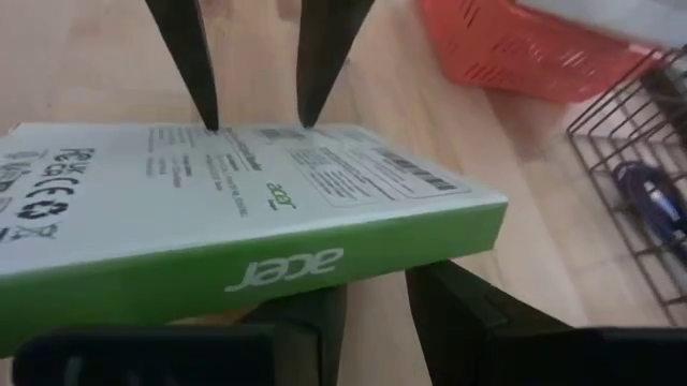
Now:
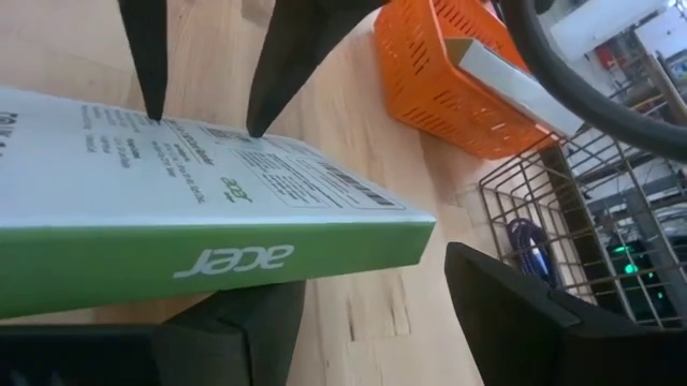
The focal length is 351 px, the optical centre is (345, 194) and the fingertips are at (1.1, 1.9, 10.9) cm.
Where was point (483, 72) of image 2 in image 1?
[547, 2]
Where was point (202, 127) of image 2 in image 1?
[257, 129]
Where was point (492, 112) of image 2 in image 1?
[566, 46]
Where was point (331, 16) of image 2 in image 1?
out of view
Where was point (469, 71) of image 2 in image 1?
[529, 4]
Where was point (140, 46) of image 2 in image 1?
[182, 60]
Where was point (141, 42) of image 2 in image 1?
[182, 55]
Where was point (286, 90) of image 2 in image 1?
[329, 72]
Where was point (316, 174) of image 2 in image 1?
[369, 163]
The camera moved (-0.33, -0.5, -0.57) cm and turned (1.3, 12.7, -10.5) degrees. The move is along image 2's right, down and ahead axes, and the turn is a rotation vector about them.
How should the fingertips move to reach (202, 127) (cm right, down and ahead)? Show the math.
Same point in image 1: (257, 129)
Lens distortion: small, but the point shifts too little to triangulate reliably
Depth by eye: about 12.0 cm
Right of the camera = (x - centre x) * depth / focal length = (202 - 345) * 12.0 / 351 = -4.9 cm
Down from the camera = (y - centre y) * depth / focal length = (127 - 194) * 12.0 / 351 = -2.3 cm
Offset = (right, down, depth) - fingertips = (-4.9, -2.3, 12.0) - (1.1, 1.9, 10.9) = (-6.0, -4.2, 1.1) cm
Between the fingers? no
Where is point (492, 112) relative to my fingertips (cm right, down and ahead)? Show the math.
Same point in image 1: (566, 46)
Lens distortion: small
Corrected for the turn = (566, 46) rotated by (-1.3, -12.7, 10.5) degrees = (487, 102)
Parallax in y = 102 - 112 = -10 px
Pixels from centre = 102 - 194 = -92 px
Depth = (focal length * move down - pixels from centre * move ahead) / parallax = (351 * (-0.5) - (-92) * (-0.57)) / (-10) = (-175.5 - 52.44) / (-10) = -227.94 / (-10) = 22.8 cm
Right of the camera = (x - centre x) * depth / focal length = (492 - 345) * 22.8 / 351 = 9.5 cm
Down from the camera = (y - centre y) * depth / focal length = (112 - 194) * 22.8 / 351 = -5.3 cm
Offset = (right, down, depth) - fingertips = (9.5, -5.3, 22.8) - (1.1, 1.9, 10.9) = (8.4, -7.2, 11.9) cm
Between the fingers? no
